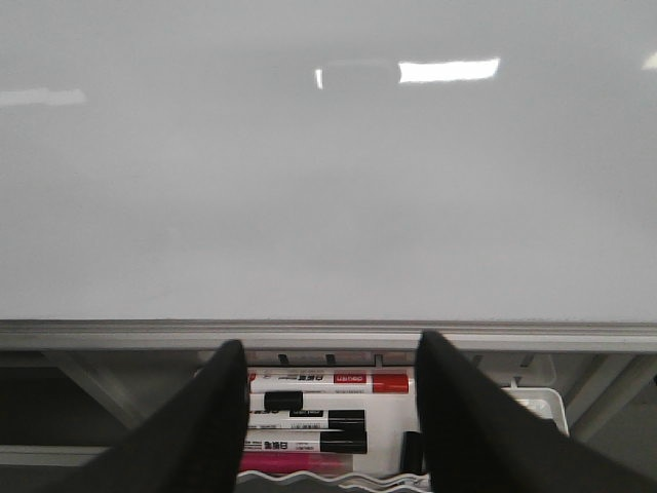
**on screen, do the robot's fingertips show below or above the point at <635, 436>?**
The robot's fingertips appear above the point at <635, 436> in the picture.

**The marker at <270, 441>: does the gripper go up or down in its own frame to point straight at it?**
For pointing at the marker at <270, 441>, the required vertical shift in the end effector's frame is down.

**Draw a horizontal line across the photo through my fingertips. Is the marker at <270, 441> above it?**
No.

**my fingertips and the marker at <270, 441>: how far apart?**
The fingertips are 32.8 centimeters from the marker at <270, 441>.

